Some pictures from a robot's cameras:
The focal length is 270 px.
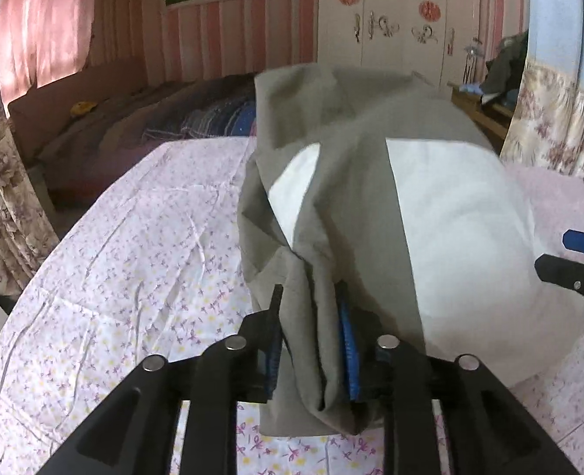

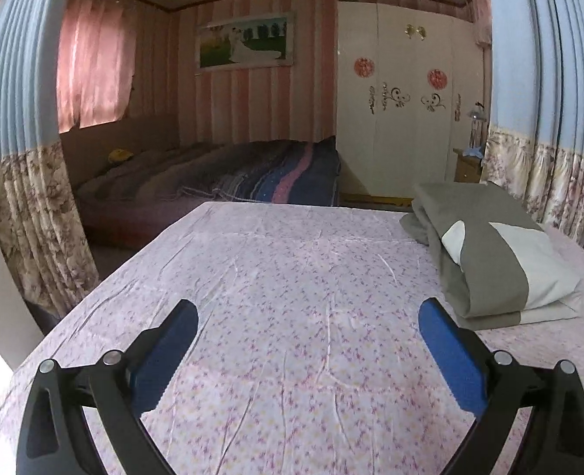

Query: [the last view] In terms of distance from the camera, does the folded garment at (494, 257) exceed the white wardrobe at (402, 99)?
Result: No
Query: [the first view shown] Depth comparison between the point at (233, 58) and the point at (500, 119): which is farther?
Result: The point at (233, 58)
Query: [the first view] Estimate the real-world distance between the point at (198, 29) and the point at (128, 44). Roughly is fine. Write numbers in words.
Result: Three feet
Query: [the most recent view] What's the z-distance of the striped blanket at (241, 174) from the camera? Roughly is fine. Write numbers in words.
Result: Five feet
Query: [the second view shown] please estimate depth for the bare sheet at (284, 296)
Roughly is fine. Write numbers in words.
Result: One foot
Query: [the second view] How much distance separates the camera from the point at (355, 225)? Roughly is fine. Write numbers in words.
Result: Two feet
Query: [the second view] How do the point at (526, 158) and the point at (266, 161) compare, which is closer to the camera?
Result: The point at (526, 158)
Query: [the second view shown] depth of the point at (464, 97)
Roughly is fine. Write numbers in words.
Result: Seven feet
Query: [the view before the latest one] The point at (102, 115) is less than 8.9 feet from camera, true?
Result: Yes
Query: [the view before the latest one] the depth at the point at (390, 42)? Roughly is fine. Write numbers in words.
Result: Six feet
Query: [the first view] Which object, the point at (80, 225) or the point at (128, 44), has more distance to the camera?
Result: The point at (128, 44)
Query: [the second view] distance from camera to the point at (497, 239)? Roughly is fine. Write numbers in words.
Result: One foot
